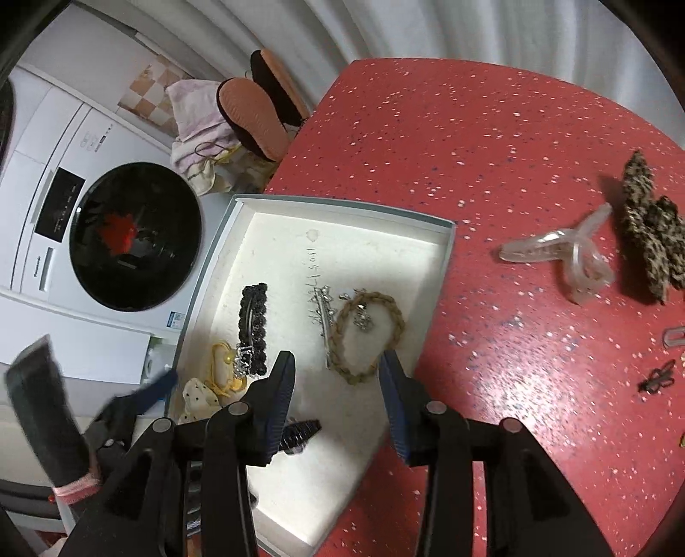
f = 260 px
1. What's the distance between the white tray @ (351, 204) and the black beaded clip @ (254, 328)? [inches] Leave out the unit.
5.1
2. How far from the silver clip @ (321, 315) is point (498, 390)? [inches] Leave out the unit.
5.3
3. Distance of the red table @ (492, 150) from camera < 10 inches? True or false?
true
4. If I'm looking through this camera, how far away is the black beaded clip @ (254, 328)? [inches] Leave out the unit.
8.5
